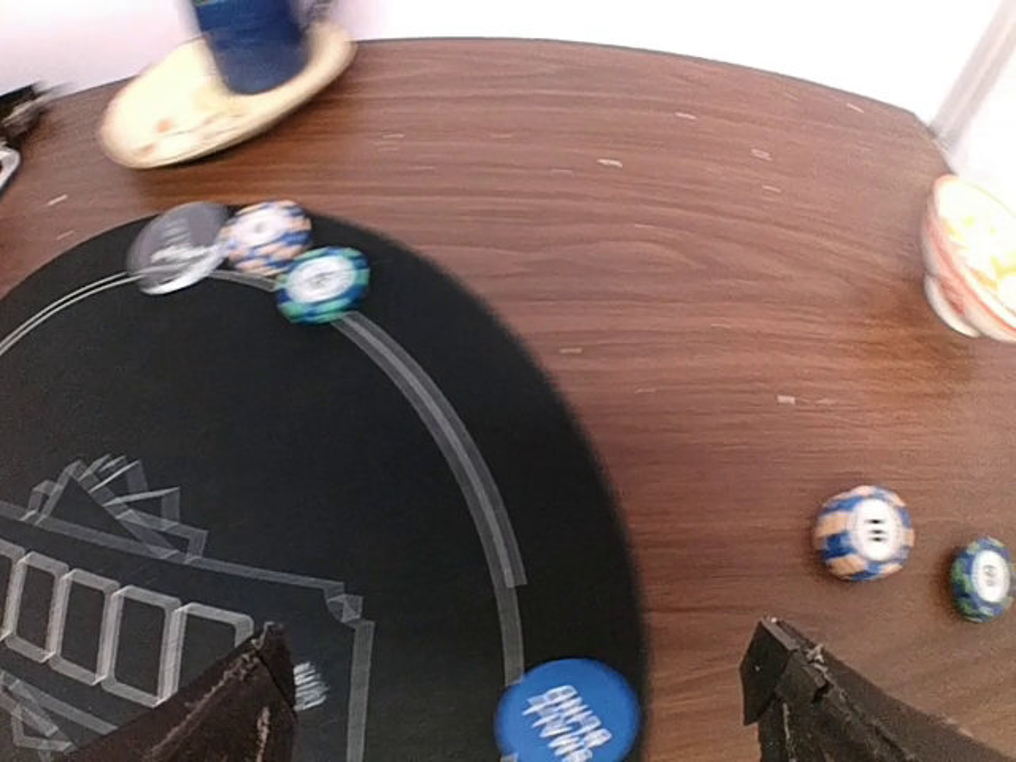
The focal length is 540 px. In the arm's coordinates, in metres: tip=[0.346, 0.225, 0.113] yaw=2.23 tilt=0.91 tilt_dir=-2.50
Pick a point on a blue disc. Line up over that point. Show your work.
Blue disc: pixel (573, 710)
Going straight down, the gripper lands at: (521, 657)
Gap right in the image ≈ 0.018 m
Gap up in the image ≈ -0.022 m
Image right, in the arm's axes = (cos(yaw), sin(yaw)) = (cos(2.23), sin(2.23)) = (-0.612, 0.790)
Image up, in the arm's axes = (-sin(yaw), cos(yaw)) = (-0.790, -0.612)
Move = gap right × image right + gap up × image up = 0.018 × (-0.612, 0.790) + (-0.022) × (-0.790, -0.612) = (0.006, 0.028) m
Goal = tip + move = (0.346, 0.225) + (0.006, 0.028) = (0.352, 0.253) m
Distance to move = √(0.006² + 0.028²) = 0.029 m
Lined up already (within 0.02 m)? 0.029 ≥ 0.02, so no
